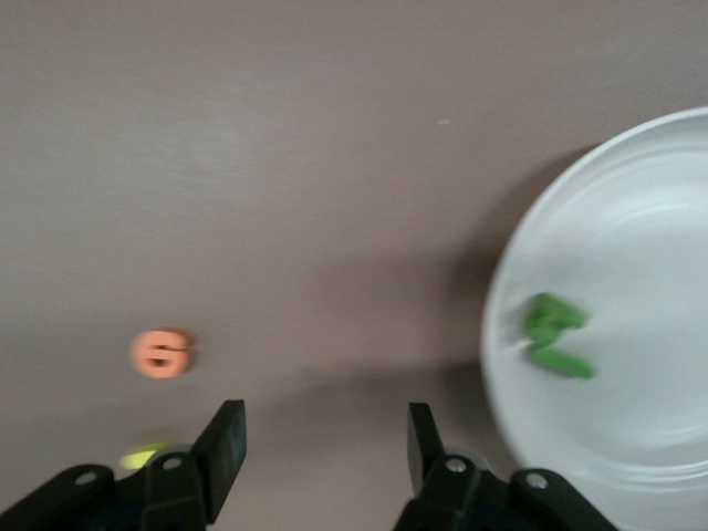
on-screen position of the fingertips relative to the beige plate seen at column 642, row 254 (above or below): below
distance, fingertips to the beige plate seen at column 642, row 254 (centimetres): 17.1
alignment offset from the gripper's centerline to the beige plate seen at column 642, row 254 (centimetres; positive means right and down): 15.2, -6.0
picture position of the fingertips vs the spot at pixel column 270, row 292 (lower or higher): lower
